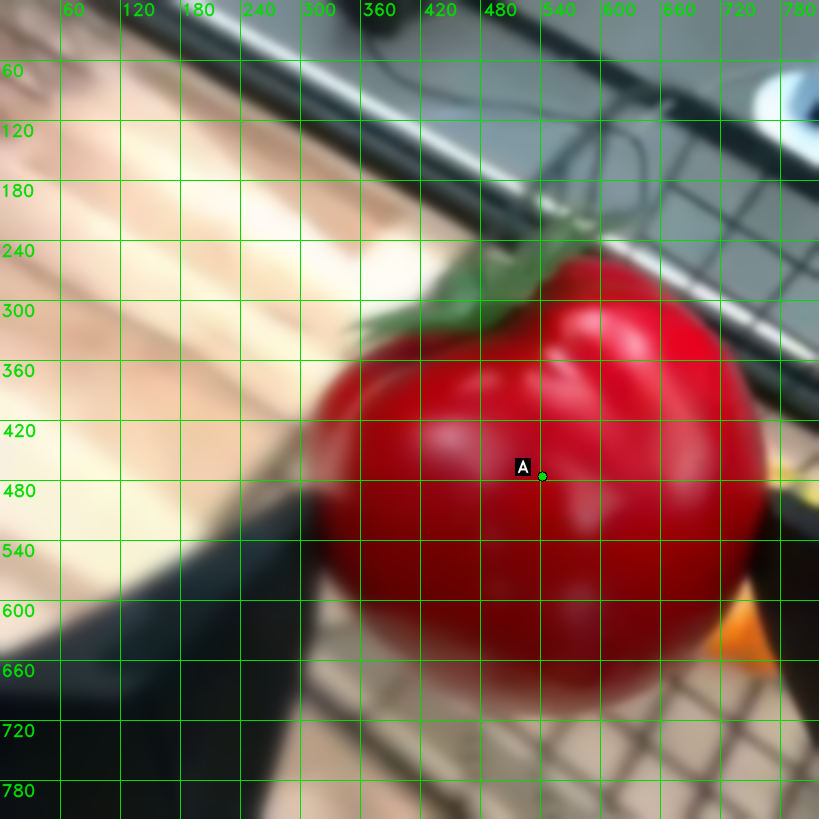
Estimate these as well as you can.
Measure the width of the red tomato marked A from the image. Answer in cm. Probably around 6.1 cm.
